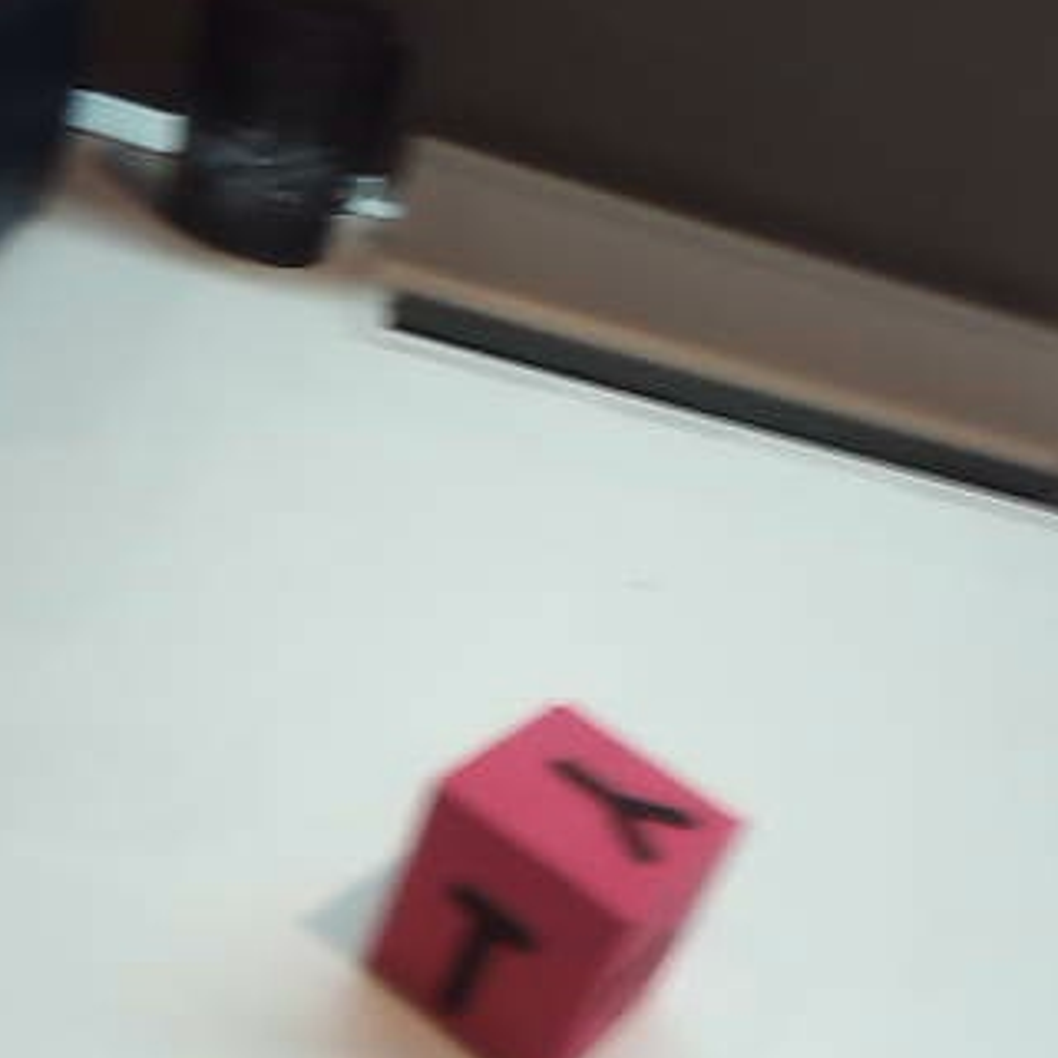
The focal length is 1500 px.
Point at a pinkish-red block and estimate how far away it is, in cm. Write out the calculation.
Pixel: (567, 854)
Edges: (449, 1030), (633, 748)
Size in pixels = √((633 − 449)² + (1030 − 748)²) = 337 px
Actual size ≈ 7.0 cm
Depth = focal length × actual size / size in pixels = 1500 × 7.0 / 337 = 31.2 cm
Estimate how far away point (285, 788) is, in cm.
35.7
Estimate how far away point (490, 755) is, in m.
0.305
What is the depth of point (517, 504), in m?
0.526
